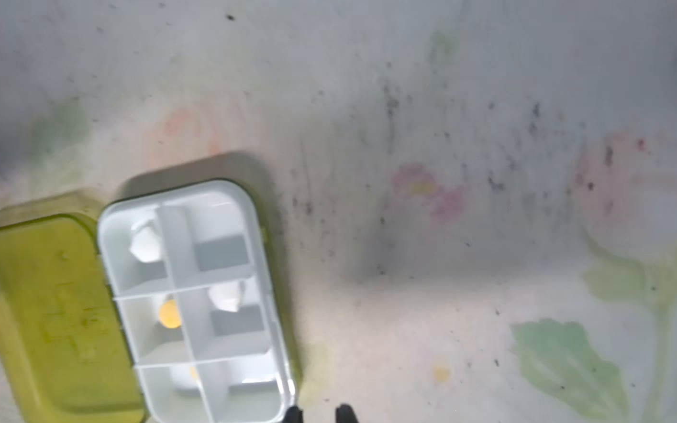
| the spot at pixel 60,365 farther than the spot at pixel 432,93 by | 2.8cm |
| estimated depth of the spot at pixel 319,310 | 13.4cm |
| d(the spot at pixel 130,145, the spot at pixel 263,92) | 6.2cm |
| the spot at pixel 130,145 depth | 13.1cm |
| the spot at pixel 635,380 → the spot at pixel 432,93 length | 12.5cm |
